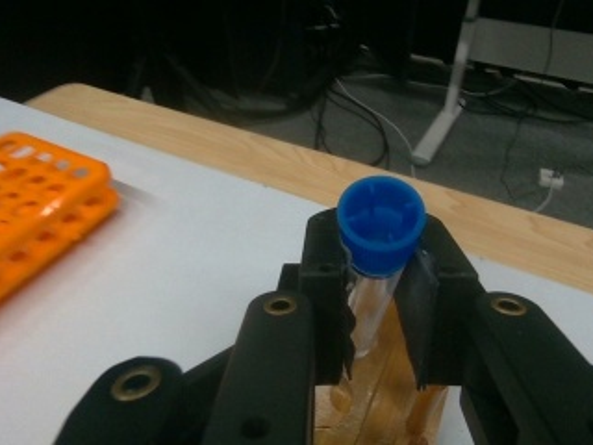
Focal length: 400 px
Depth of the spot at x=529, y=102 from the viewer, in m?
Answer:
Roughly 1.68 m from the viewpoint.
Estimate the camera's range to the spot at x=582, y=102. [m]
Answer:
Depth: 1.66 m.
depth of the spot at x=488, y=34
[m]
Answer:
It's 1.36 m away.
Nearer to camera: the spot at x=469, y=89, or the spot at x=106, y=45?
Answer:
Should be the spot at x=106, y=45.
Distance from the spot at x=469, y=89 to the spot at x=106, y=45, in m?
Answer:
The distance is about 1.48 m.
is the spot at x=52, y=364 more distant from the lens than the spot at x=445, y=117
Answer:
no
